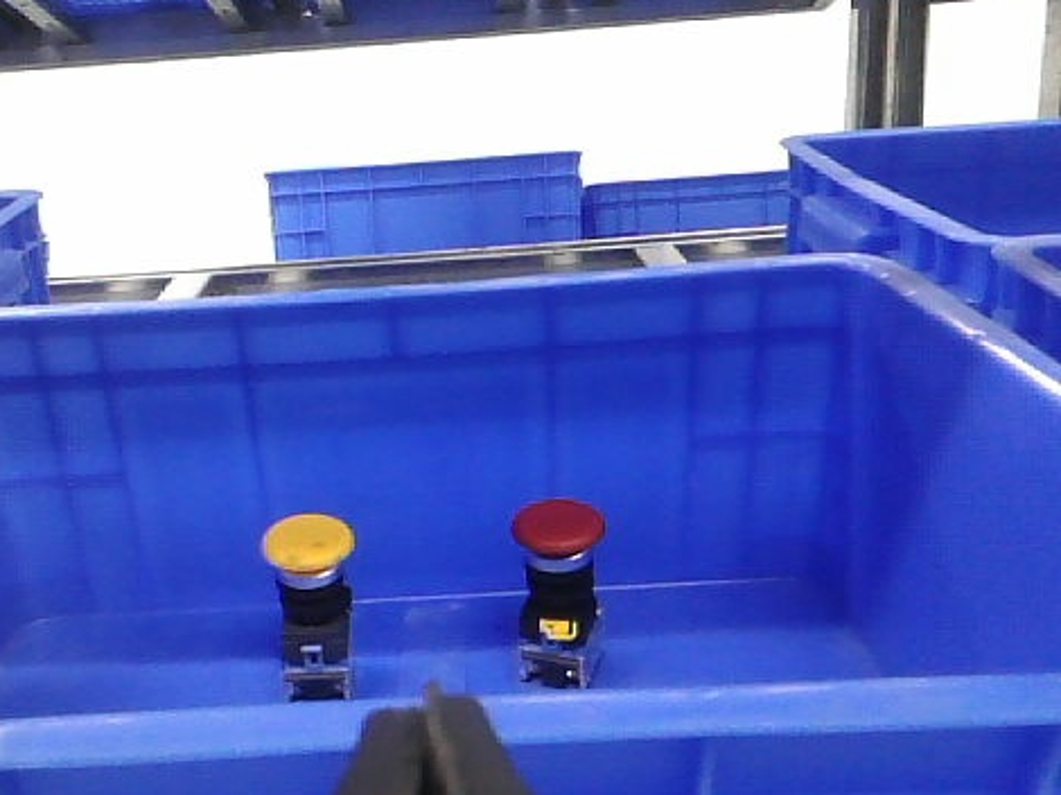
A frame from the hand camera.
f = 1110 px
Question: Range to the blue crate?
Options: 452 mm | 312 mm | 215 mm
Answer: 215 mm

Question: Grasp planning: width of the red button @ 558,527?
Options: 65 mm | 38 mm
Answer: 38 mm

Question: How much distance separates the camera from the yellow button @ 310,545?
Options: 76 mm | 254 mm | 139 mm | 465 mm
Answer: 465 mm

